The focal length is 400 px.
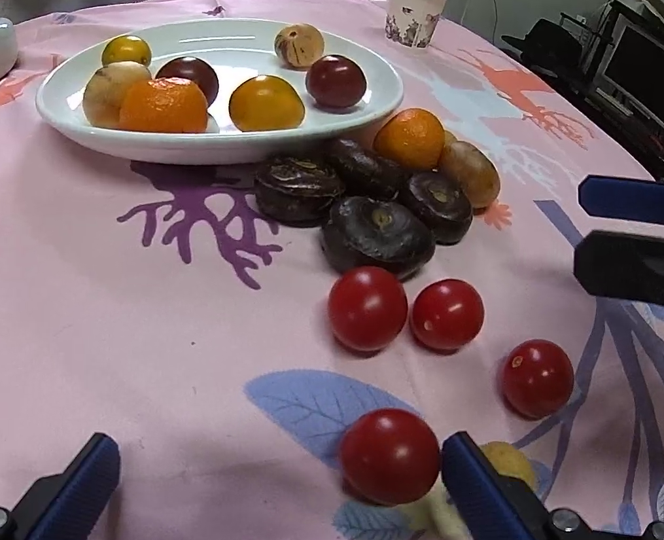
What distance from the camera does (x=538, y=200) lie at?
25.7cm

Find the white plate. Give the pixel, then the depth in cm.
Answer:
(122, 135), 16.1 cm

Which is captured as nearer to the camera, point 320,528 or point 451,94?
point 320,528

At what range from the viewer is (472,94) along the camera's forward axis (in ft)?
1.194

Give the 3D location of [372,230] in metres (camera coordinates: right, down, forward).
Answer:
(0.017, -0.017, 0.168)

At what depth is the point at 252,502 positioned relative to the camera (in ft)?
0.349

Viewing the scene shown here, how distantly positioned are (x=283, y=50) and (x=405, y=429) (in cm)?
30.4

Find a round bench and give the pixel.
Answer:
(31,273)

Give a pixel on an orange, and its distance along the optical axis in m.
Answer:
[165, 107], 0.174 m

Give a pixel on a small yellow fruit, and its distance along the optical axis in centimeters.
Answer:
[508,463], 11.0 centimeters

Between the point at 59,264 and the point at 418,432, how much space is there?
0.529 ft

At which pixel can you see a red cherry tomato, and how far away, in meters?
[388,457], 0.106 meters

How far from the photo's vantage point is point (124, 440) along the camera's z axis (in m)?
0.110

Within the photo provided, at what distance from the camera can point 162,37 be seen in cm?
30.3

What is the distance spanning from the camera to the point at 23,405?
0.349 ft

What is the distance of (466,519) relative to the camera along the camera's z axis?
0.292 ft

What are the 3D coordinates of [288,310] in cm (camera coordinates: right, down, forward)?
(-1.7, 1.6, 15.9)

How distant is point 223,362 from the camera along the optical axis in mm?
137

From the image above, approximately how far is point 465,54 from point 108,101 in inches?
18.15

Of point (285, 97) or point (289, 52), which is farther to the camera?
point (289, 52)

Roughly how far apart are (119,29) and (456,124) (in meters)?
0.368

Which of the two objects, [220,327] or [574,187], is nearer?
[220,327]
